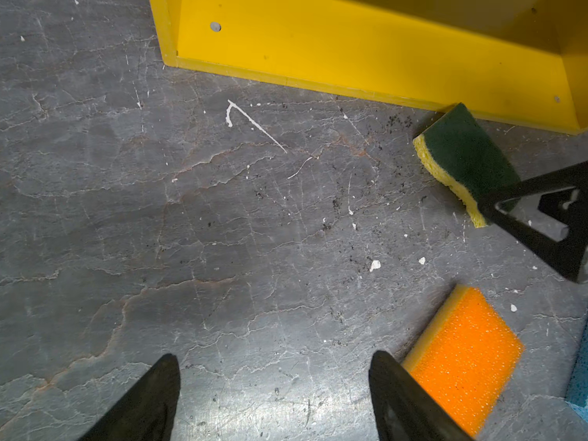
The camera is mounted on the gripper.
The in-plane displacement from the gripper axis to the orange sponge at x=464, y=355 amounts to 16 centimeters right and 11 centimeters down.
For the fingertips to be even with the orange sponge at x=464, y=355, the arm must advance 9 centimeters.
